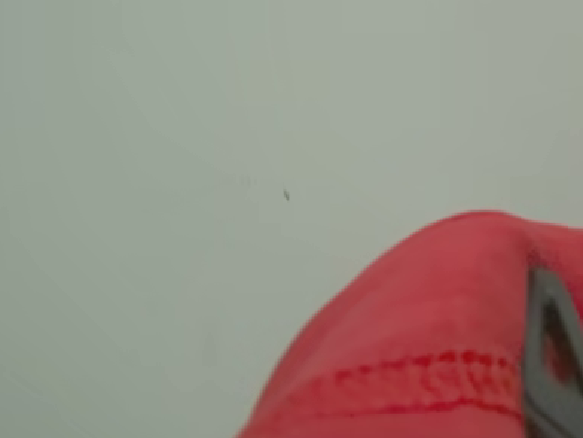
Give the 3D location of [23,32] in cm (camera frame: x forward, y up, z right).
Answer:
(64.5, 14.4, -20.1)

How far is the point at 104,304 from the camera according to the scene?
67.0cm

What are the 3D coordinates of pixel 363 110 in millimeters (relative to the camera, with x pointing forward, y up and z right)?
(618, 90, 58)

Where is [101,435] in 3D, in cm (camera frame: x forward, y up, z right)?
(68.7, -18.8, -15.9)

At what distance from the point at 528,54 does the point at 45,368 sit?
1.591 ft

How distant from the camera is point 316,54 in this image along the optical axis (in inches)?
24.28

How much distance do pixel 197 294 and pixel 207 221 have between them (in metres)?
0.06

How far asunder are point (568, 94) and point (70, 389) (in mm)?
493

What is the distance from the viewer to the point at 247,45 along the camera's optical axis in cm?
62.4

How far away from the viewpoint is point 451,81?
0.60 meters

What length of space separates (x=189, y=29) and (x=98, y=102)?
0.09 meters

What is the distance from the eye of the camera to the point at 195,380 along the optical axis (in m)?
0.67

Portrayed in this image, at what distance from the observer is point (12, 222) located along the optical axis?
669 millimetres

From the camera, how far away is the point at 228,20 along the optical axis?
2.044 ft

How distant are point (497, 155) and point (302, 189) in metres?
0.17

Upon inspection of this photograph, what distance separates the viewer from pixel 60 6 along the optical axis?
63.9 centimetres

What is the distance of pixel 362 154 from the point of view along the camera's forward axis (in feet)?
2.04

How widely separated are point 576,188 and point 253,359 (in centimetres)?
32.0
